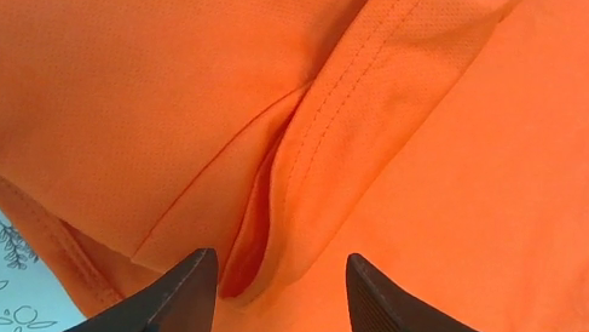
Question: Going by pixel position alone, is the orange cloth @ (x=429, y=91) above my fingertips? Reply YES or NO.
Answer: YES.

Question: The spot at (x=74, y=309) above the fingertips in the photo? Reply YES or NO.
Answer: NO.

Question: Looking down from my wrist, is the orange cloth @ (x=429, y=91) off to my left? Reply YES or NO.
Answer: NO

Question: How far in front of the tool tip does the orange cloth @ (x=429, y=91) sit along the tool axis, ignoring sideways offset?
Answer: The orange cloth @ (x=429, y=91) is 6.4 cm ahead.

